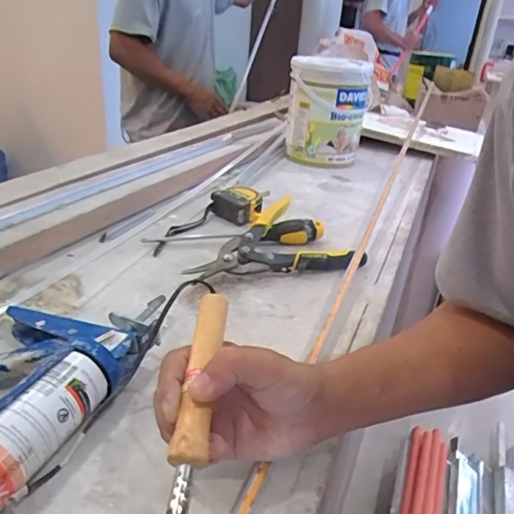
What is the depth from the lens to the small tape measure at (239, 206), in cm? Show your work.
Opposite edges: (210, 206), (262, 206)
Real size across the view ≈ 8.1 cm
Size in pixels = 262 − 210 = 52 px
Focal length ≈ 470 px
Depth = focal length × real size ÷ size in pixels = 470 × 8.1 ÷ 52 = 73.2 cm
